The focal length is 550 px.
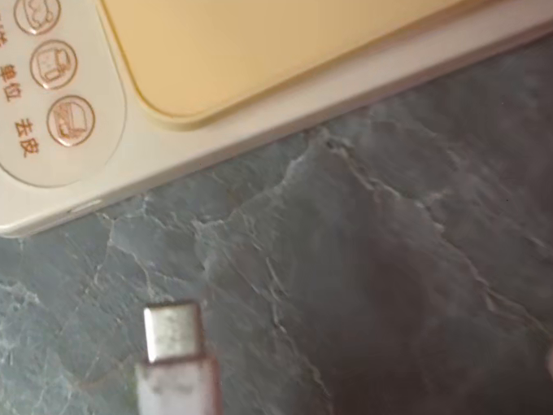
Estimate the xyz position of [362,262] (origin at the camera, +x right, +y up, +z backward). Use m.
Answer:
(0.022, -0.014, -0.157)

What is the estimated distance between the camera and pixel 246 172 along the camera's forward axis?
15.5cm

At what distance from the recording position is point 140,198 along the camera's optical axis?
0.15m

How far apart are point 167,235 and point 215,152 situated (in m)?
0.03

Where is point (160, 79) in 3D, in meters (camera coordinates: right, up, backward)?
(-0.027, 0.027, -0.121)

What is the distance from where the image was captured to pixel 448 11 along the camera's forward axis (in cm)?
13.2

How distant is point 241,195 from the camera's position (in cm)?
15.4

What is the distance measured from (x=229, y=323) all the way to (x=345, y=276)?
0.110 feet

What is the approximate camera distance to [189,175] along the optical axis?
15.3cm

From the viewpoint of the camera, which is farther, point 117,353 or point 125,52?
point 117,353

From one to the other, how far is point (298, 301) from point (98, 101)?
0.239 feet

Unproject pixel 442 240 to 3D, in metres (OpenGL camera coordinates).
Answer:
(0.043, -0.008, -0.160)

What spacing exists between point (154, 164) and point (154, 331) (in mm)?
63

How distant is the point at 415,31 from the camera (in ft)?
0.44

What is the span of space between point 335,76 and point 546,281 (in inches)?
3.07

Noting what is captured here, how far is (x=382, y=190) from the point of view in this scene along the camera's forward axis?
6.27 inches

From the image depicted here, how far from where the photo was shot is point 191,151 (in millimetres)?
134

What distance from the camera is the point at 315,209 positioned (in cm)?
15.6

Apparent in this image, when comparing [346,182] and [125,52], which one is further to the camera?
[346,182]

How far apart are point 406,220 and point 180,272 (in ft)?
0.21
